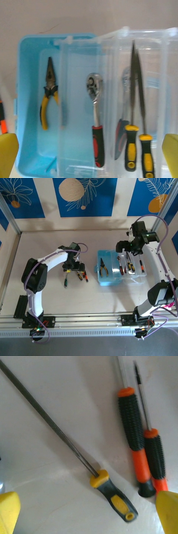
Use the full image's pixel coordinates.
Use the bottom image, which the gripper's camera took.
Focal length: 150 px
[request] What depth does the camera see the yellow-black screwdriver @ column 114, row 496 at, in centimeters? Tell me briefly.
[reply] The distance between the lens and the yellow-black screwdriver @ column 114, row 496 is 12.3 centimeters.
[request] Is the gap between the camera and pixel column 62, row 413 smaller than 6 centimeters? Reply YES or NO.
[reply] NO
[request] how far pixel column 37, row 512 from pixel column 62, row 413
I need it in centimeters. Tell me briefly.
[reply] Measured in 3D, the distance from pixel column 37, row 512 to pixel column 62, row 413 is 9.1 centimeters.
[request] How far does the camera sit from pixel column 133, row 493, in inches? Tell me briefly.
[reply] Pixel column 133, row 493 is at a depth of 5.6 inches.
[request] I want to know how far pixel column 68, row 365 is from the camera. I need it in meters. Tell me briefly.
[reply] Along the camera's viewing axis, pixel column 68, row 365 is 0.090 meters out.
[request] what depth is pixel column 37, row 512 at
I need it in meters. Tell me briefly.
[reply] The distance between the lens and pixel column 37, row 512 is 0.129 meters.
